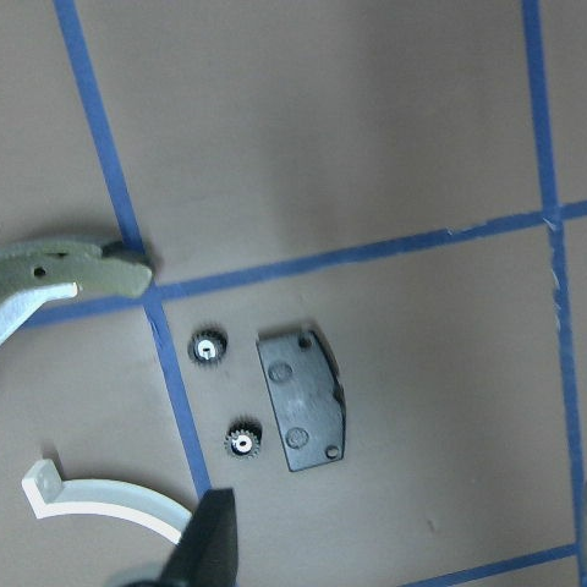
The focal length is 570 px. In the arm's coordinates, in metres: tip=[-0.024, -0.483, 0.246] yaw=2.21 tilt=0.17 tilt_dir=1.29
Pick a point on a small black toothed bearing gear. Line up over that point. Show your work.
Small black toothed bearing gear: pixel (208, 343)
Where the gripper would land: (342, 297)
Gap right in the image ≈ -0.090 m
Gap up in the image ≈ -0.025 m
Image right, in the arm's axes = (cos(yaw), sin(yaw)) = (cos(2.21), sin(2.21)) = (-0.597, 0.803)
Image up, in the arm's axes = (-sin(yaw), cos(yaw)) = (-0.803, -0.597)
Move = gap right × image right + gap up × image up = -0.090 × (-0.597, 0.803) + (-0.025) × (-0.803, -0.597) = (0.074, -0.057) m
Goal = tip + move = (-0.024, -0.483) + (0.074, -0.057) = (0.050, -0.540) m
Length of the move = √(0.074² + (-0.057)²) = 0.093 m
Lined up before moving (within 0.02 m)? 0.093 ≥ 0.02, so no
